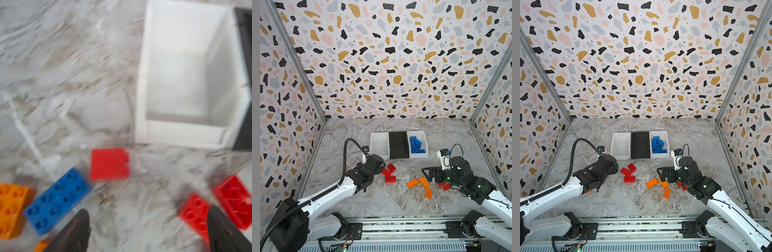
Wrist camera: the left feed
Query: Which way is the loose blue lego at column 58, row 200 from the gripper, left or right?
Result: left
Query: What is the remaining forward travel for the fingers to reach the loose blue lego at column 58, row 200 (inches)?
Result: 2.8
